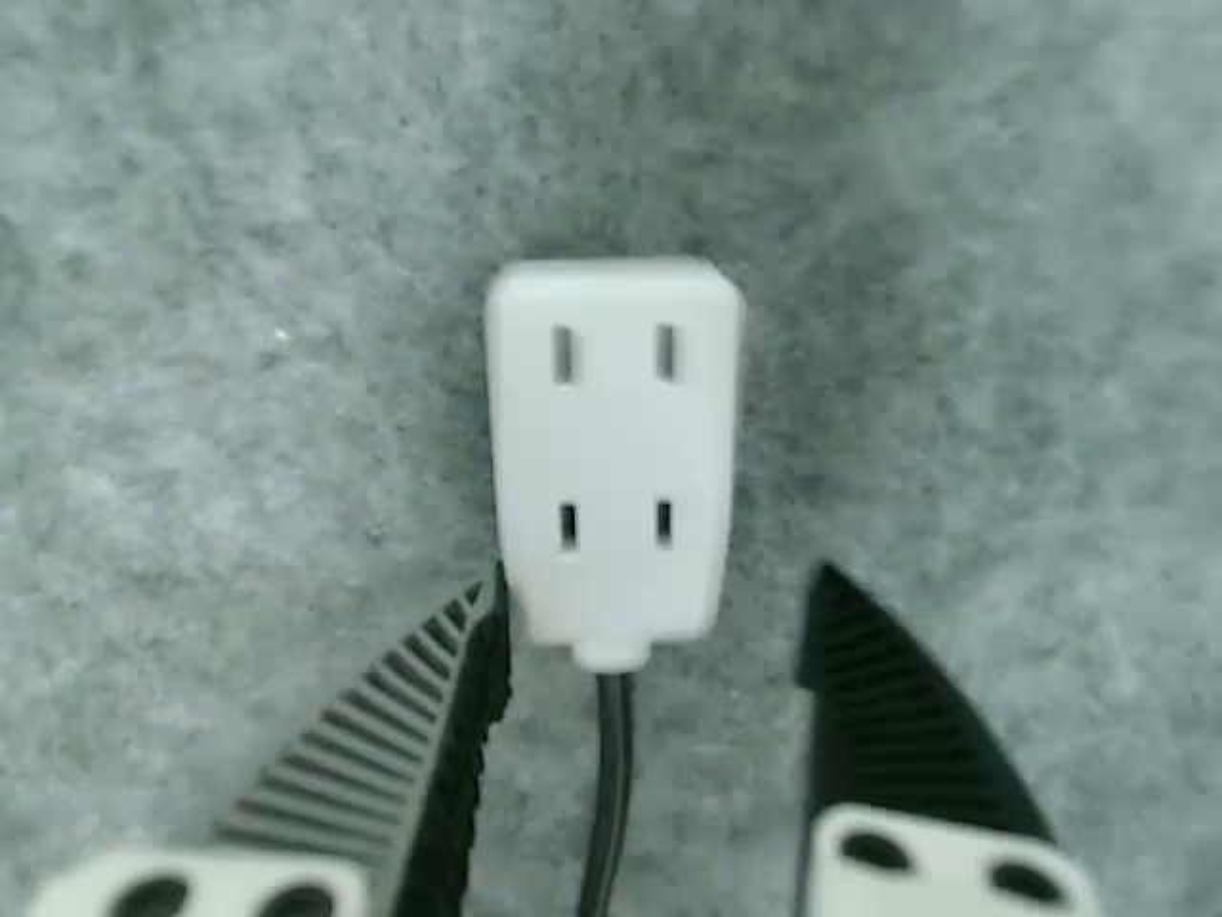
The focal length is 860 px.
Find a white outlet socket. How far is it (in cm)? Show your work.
Pixel: (613, 447)
Endpoints: (614, 260), (614, 673)
Apparent size = 673 − 260 = 413 px
Actual size ≈ 5.7 cm
Depth = focal length × actual size ÷ apparent size = 860 × 5.7 ÷ 413 = 11.9 cm
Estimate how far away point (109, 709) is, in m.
0.132
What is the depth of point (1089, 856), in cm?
15.5
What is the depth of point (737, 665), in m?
0.139
